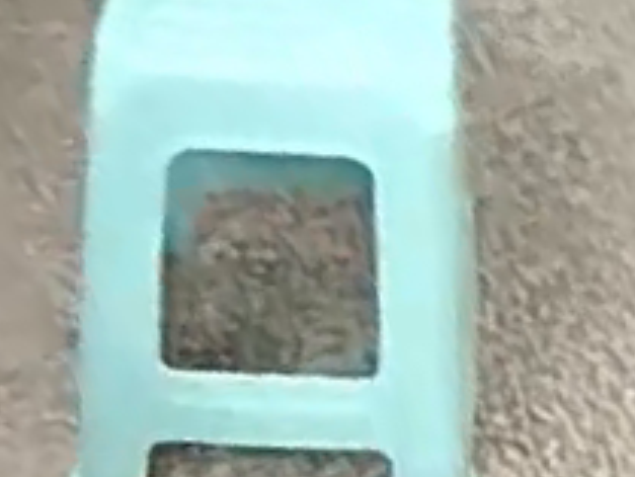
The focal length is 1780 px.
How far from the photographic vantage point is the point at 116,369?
139.0 cm

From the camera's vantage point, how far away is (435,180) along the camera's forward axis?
52.76 inches

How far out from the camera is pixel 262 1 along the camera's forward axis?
4.399 feet

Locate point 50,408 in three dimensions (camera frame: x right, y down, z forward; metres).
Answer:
(-0.233, 0.149, 1.573)

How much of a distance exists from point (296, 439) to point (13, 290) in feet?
1.34

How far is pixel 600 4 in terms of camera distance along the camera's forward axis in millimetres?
2061

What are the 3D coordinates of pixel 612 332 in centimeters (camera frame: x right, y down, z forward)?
(27.8, 8.9, 166.4)

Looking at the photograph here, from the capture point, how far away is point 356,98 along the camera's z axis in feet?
4.15

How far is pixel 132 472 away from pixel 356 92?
390 millimetres

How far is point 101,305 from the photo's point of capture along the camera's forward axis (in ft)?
4.49

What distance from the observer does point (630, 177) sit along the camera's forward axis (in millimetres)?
1871

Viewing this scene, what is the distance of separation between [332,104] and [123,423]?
338 mm

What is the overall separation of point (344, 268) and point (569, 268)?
0.730ft

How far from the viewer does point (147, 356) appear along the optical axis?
4.538 feet

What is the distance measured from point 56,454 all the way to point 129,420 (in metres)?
0.13

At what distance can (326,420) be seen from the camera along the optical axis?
1.43 metres

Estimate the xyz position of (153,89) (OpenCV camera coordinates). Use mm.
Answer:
(-116, -105, 1280)
